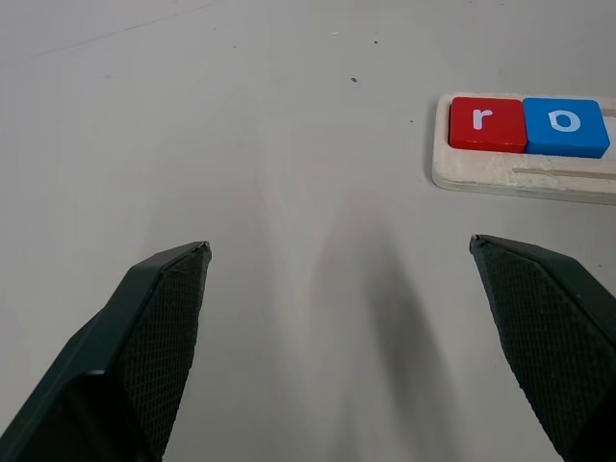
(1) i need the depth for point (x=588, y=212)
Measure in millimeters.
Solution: ~158 mm
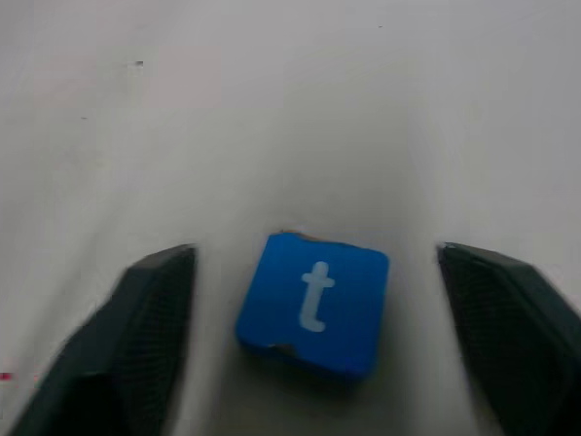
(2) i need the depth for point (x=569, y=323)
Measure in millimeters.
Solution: ~64 mm
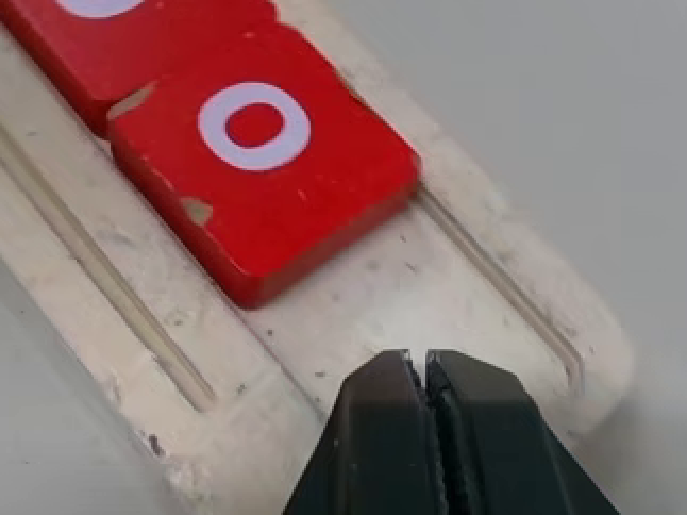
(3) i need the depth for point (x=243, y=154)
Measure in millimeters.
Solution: ~106 mm
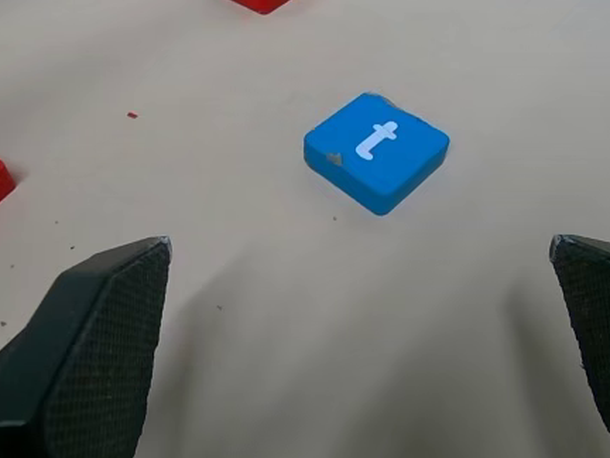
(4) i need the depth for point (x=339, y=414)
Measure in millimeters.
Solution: ~109 mm
